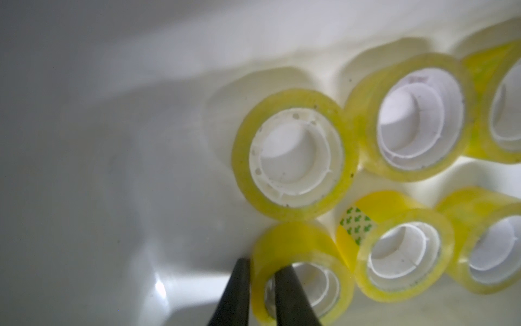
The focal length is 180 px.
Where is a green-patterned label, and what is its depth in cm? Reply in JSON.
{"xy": [357, 223], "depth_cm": 8.5}
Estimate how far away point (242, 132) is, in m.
0.066
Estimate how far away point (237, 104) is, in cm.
7.7
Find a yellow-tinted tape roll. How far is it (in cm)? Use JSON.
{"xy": [397, 273], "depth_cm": 8.9}
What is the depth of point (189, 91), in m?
0.075
